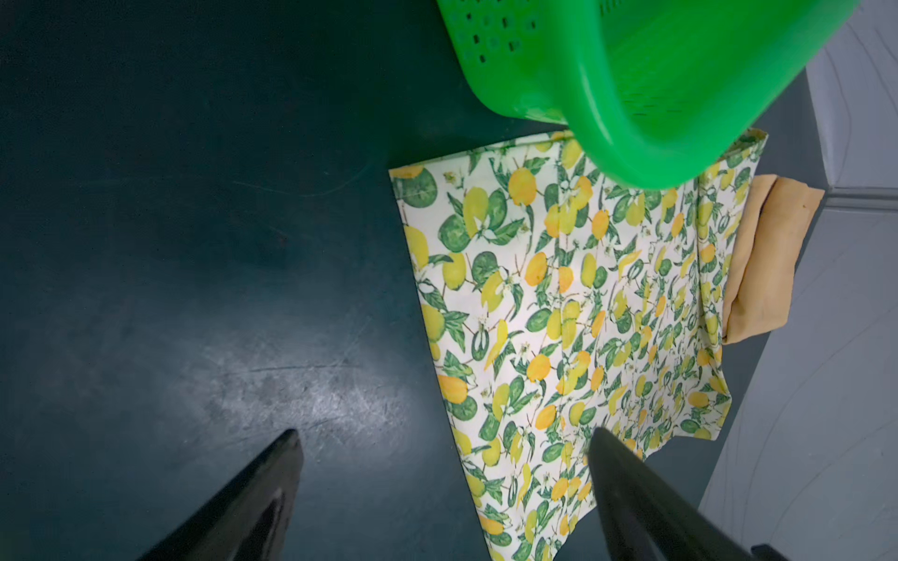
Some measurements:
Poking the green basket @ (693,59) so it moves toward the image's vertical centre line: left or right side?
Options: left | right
right
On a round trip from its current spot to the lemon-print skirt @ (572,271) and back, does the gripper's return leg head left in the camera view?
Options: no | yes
yes
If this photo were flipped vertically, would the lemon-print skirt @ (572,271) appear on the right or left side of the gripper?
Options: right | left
right
